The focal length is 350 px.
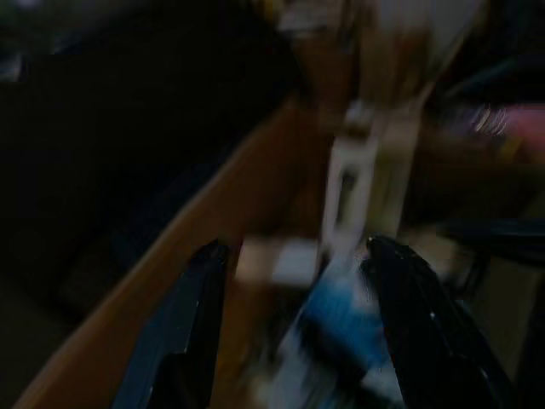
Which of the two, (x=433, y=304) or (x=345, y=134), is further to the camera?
(x=345, y=134)

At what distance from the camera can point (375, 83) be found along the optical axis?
91.9cm

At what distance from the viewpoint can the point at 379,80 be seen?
0.908 metres

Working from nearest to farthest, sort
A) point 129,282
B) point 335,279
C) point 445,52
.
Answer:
point 129,282 < point 335,279 < point 445,52

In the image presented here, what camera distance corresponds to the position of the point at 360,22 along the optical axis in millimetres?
881

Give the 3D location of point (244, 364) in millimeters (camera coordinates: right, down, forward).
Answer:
(-36, 179, 383)

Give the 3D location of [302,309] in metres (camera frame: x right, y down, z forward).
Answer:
(0.027, 0.114, 0.372)

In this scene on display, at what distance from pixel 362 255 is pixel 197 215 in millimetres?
191

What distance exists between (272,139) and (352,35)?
0.650 metres

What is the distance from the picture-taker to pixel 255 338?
1.298ft

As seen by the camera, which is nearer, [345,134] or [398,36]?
[345,134]

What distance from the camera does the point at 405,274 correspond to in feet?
0.282

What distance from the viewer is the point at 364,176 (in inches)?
14.78

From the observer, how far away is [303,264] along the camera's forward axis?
386 millimetres

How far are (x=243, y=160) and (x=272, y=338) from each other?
0.193m

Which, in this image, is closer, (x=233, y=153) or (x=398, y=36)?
(x=233, y=153)

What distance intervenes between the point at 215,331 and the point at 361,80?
0.971 m

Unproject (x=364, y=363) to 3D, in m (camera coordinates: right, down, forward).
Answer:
(0.081, 0.149, 0.322)

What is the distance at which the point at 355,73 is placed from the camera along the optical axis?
37.64 inches

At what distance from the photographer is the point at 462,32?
0.829m

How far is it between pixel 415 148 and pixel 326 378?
9.62 inches

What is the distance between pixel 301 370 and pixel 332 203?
0.587 ft

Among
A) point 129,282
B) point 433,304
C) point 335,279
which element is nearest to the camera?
point 433,304
